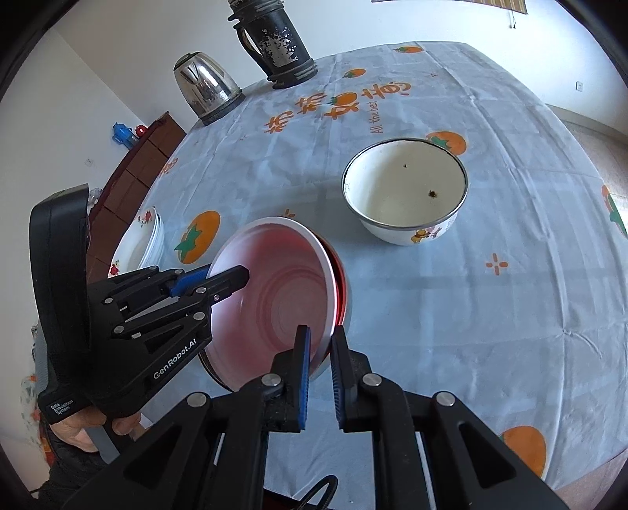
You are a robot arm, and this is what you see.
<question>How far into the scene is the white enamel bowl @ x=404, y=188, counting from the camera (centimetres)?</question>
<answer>About 22.3 centimetres from the camera.</answer>
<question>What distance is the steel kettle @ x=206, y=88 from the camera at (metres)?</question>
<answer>Its depth is about 0.495 metres.</answer>
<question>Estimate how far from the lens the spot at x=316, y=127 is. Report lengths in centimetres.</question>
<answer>Depth: 33.6 centimetres.</answer>
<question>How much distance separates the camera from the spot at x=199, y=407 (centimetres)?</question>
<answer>About 6.2 centimetres from the camera.</answer>
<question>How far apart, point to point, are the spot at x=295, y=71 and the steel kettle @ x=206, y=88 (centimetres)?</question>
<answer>Looks like 27.2 centimetres.</answer>
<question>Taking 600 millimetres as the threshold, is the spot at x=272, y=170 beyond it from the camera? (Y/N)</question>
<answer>N</answer>
